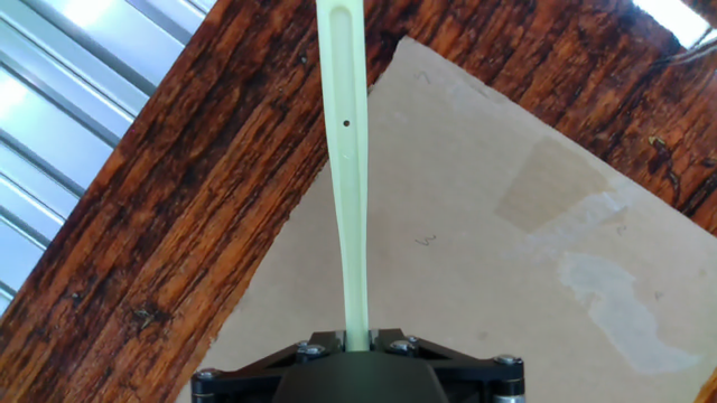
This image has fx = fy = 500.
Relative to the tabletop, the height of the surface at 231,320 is 0.0 centimeters.
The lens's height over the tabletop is 32.1 centimeters.
